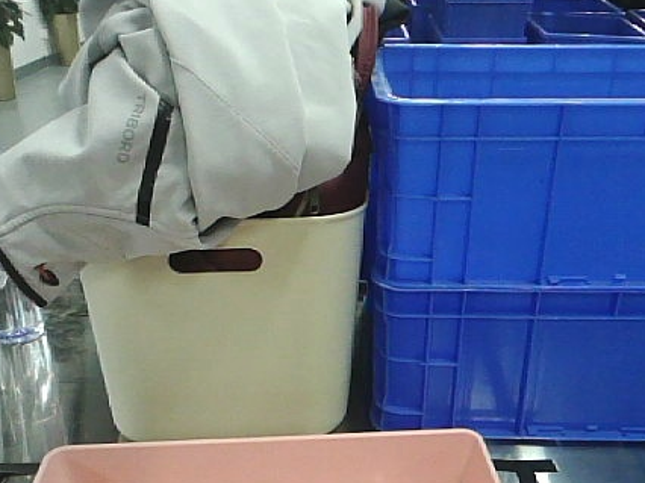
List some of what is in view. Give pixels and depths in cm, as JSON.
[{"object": "dark red garment", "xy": [348, 193], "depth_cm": 64.1}, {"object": "grey jacket", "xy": [199, 97], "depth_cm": 48.4}, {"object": "cream plastic basket", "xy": [270, 352], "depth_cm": 66.3}]
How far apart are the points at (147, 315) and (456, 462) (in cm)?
28.4
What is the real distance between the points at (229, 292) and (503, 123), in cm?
26.3
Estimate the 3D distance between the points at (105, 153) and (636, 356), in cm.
49.2
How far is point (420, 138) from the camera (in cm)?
59.4
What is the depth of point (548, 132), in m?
0.593
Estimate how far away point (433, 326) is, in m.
0.665
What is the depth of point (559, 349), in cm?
67.9
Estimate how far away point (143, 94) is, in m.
0.489
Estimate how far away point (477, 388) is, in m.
0.698
